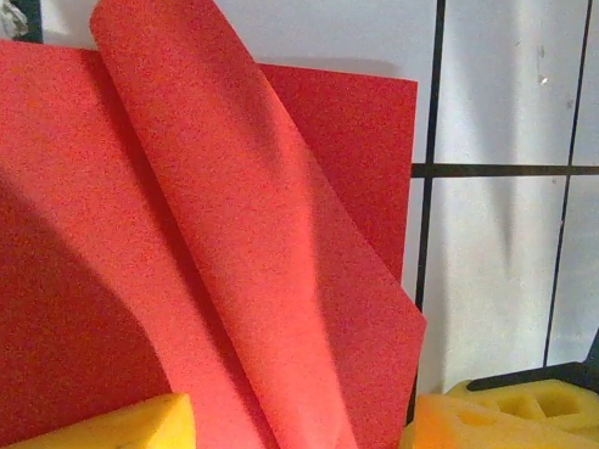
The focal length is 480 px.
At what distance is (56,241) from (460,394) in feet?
0.406

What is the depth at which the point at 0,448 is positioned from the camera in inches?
2.64

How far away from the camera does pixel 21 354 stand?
2.85 inches

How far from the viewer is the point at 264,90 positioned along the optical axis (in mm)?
85

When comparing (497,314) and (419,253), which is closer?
(419,253)

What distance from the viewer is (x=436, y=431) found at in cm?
8.0

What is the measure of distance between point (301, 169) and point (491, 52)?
0.091 m

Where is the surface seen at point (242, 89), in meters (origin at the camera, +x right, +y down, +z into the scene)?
(-0.010, -0.023, 0.082)

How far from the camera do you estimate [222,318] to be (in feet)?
0.306

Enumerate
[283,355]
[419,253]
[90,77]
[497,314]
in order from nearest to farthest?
1. [90,77]
2. [283,355]
3. [419,253]
4. [497,314]

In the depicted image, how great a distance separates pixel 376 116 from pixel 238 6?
0.138 ft

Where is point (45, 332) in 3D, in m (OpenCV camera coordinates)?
(-0.040, 0.017, 0.074)

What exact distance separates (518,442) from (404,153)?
0.244 ft

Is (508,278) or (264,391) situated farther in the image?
(508,278)

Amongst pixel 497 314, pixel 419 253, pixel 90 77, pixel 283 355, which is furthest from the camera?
pixel 497 314

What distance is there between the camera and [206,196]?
0.081 metres

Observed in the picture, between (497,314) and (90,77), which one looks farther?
(497,314)

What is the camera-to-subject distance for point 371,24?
11.3 centimetres

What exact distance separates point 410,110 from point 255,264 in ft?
0.205

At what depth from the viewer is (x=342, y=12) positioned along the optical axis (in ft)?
0.351

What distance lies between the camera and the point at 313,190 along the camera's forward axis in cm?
9.6

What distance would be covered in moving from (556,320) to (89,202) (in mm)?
209

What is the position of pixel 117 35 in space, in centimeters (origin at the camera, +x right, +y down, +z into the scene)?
(-2.7, -2.8, 7.1)
